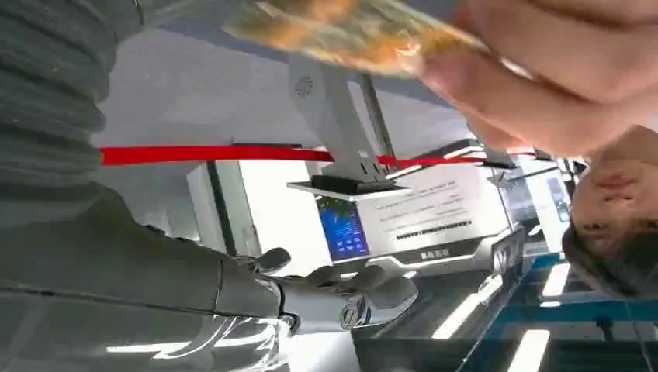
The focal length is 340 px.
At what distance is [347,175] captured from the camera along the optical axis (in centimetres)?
131.8
